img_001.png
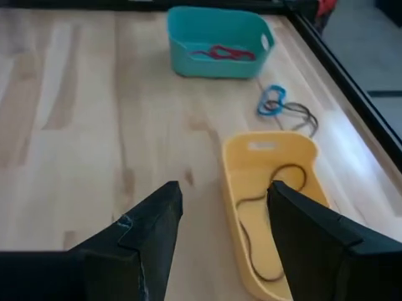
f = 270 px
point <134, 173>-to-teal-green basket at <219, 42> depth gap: 6.3 in
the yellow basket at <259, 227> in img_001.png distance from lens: 10.9 in
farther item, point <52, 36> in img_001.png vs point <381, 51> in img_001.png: point <381, 51> in img_001.png
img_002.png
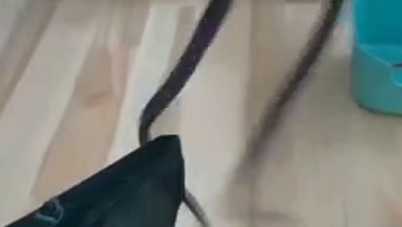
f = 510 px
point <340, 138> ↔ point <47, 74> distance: 9.4 in
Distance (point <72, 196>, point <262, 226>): 9.9 in
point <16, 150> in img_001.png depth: 11.7 in
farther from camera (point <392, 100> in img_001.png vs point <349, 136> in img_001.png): point <392, 100> in img_001.png
